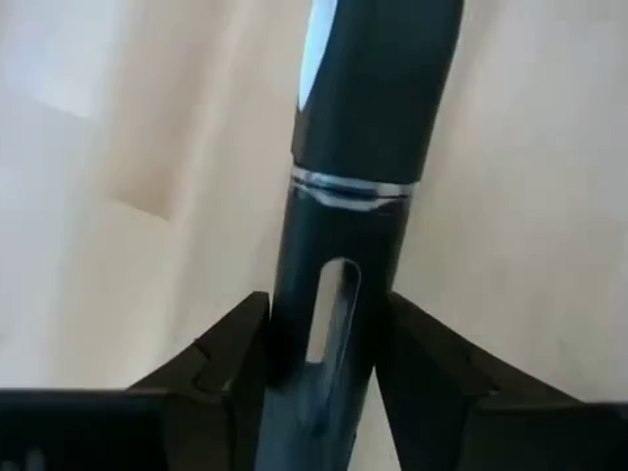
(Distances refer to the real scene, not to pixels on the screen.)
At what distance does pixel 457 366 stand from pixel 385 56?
53mm

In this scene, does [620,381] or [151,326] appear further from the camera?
[151,326]

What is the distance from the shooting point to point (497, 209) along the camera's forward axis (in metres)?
0.152

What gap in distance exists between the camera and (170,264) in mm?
181

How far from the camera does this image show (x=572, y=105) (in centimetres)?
14.6

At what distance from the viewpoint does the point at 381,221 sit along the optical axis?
0.083 metres

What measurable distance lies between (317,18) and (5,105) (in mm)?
197

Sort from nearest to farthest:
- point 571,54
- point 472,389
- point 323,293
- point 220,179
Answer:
point 472,389 < point 323,293 < point 571,54 < point 220,179

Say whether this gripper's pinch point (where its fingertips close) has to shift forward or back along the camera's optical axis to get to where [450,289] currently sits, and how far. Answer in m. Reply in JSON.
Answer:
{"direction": "forward", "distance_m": 0.047}

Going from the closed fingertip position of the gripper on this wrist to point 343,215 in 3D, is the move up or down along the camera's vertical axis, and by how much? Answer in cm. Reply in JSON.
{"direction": "up", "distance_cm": 2.4}

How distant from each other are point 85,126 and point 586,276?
0.688ft

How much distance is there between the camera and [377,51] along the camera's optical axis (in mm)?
73

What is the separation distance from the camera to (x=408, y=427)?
82mm

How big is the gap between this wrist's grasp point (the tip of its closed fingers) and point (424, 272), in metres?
0.063

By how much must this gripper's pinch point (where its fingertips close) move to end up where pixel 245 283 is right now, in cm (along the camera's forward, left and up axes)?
(6.4, 2.9, 0.0)

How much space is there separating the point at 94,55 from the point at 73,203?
6.8 cm

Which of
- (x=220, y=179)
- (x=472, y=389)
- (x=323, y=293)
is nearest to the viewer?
(x=472, y=389)

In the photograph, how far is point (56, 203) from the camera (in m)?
0.192

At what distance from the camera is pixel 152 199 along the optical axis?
7.15 inches

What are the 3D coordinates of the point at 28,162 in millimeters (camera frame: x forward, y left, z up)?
(195, 140, 36)

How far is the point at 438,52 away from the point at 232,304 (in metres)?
0.130

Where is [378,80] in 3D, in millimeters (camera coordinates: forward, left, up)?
(74, -11, 27)

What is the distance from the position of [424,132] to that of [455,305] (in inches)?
3.66

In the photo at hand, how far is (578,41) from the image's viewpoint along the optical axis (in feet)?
0.476

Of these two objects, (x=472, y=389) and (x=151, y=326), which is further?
(x=151, y=326)

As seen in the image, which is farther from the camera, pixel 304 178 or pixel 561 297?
pixel 561 297

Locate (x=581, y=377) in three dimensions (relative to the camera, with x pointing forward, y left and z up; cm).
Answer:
(14.9, -9.0, -4.8)
